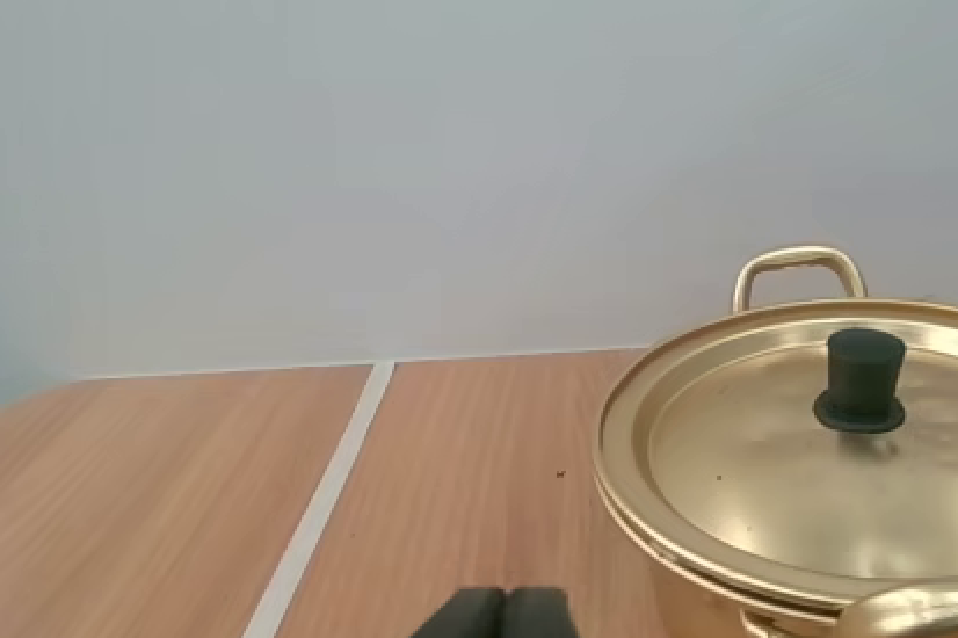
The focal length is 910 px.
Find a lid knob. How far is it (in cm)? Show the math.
Position in the image: (864, 358)
Edges: (858, 432), (862, 328)
Size in the image = √((862 - 858)² + (432 - 328)²) = 104 px
Physical size ≈ 3.1 cm
Depth = focal length · physical size / size in the image = 910 · 3.1 / 104 = 27.1 cm
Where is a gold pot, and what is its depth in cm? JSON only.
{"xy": [884, 495], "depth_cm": 24.6}
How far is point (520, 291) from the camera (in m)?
0.480
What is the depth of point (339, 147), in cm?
44.2
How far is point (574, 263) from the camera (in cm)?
47.1
